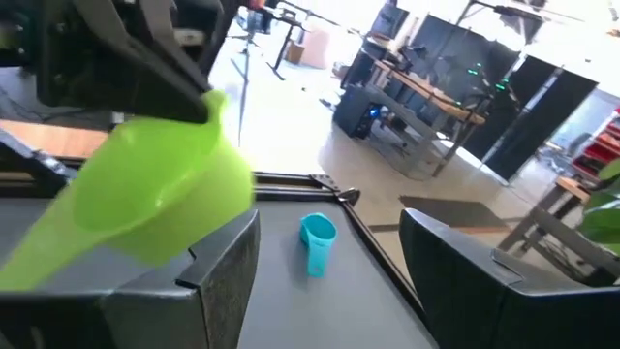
How much more distant from the viewpoint is point (377, 125) than point (268, 129)?
Answer:
1.06 metres behind.
Point (317, 266) or point (422, 177): which one is farther away from the camera?
Answer:
I'd go with point (422, 177).
Of point (194, 84) and point (502, 50), which sits deeper in the scene?
Answer:
Point (502, 50) is further away.
Distance of point (387, 118) from the lens?
Answer:
Maybe 3.84 metres.
